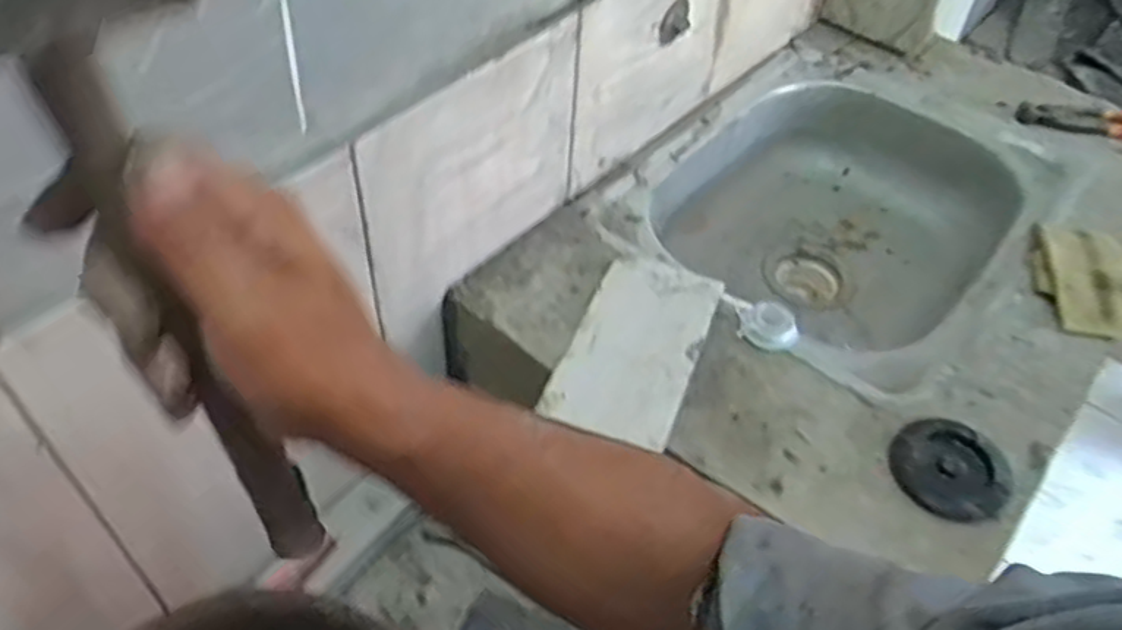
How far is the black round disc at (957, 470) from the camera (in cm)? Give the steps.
Endpoints: (889, 468), (1010, 468)
Actual size ≈ 9.6 cm
Size in the image = 1010 − 889 = 121 px
Focal length ≈ 860 px
Depth = focal length × actual size / size in the image = 860 × 9.6 / 121 = 68.2 cm
